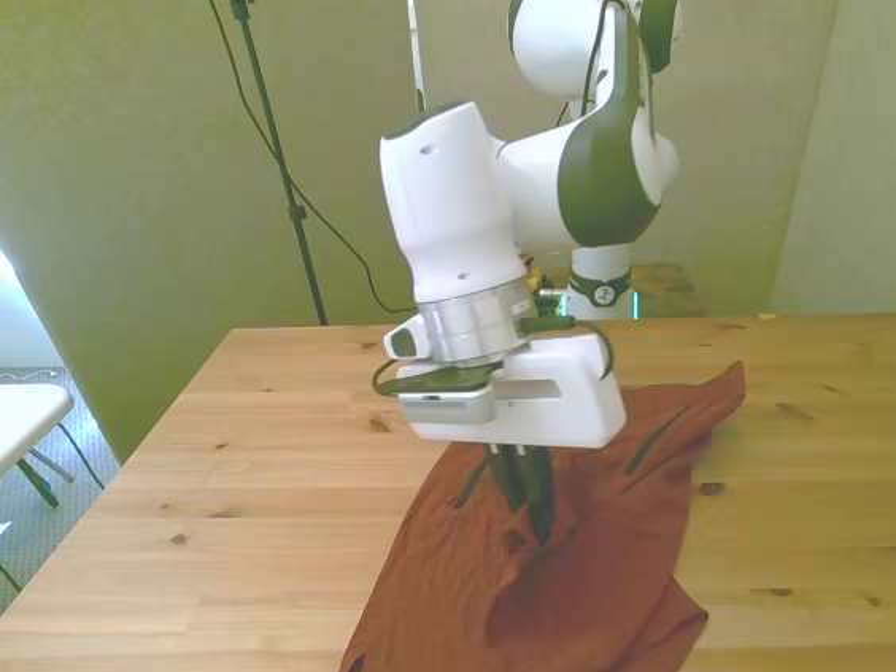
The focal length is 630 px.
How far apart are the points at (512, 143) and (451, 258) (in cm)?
12.8
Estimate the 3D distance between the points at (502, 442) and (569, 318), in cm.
12.6
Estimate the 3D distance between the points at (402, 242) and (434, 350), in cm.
8.1
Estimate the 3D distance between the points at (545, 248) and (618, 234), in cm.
6.4
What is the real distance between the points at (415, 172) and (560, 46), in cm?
25.5
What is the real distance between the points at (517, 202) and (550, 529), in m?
0.27
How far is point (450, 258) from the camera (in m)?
0.43
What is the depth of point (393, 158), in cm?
42.4
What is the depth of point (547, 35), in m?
0.58
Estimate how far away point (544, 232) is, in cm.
48.3
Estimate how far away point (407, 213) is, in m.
0.43
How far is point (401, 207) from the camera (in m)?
0.43
